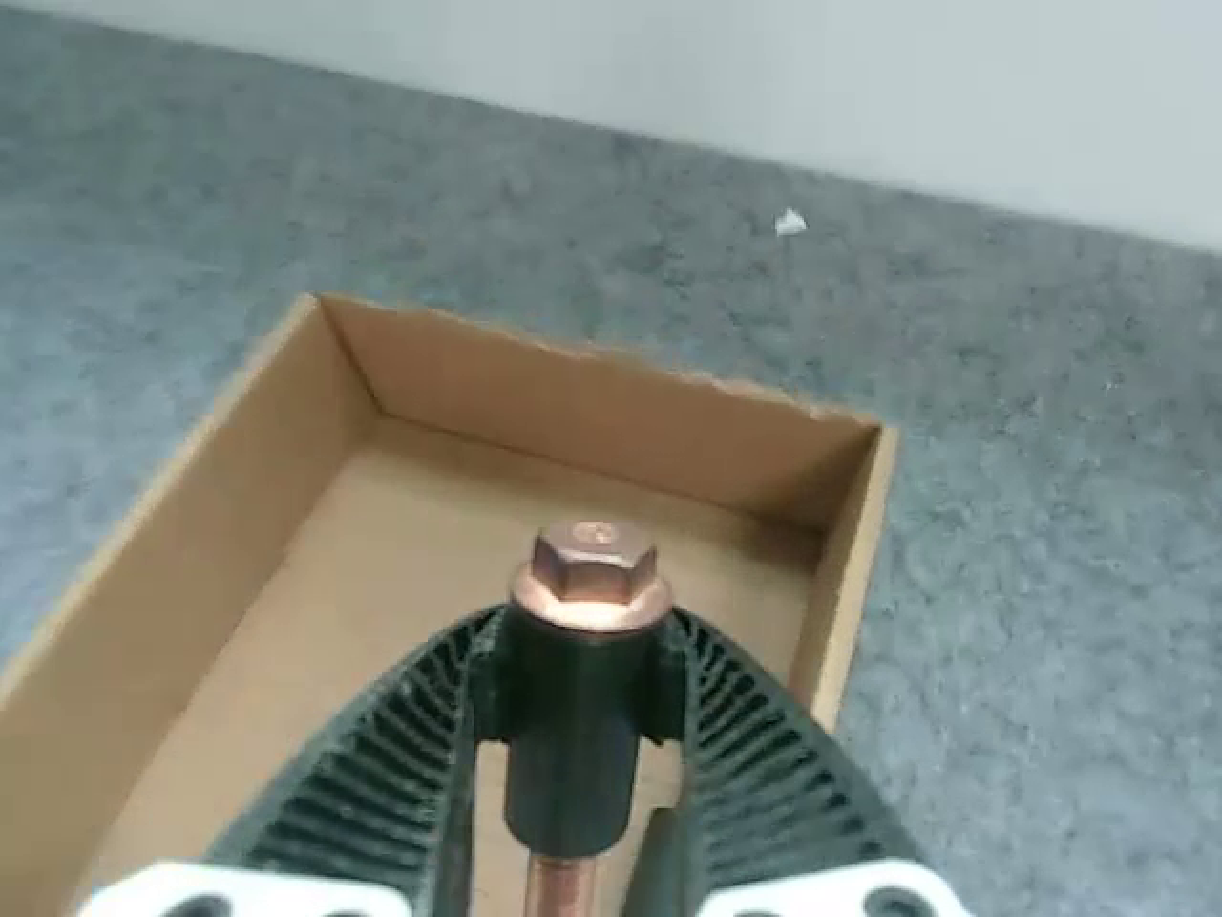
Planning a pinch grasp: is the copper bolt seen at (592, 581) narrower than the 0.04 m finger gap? Yep.
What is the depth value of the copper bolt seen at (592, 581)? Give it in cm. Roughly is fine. 11
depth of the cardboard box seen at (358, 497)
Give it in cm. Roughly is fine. 25
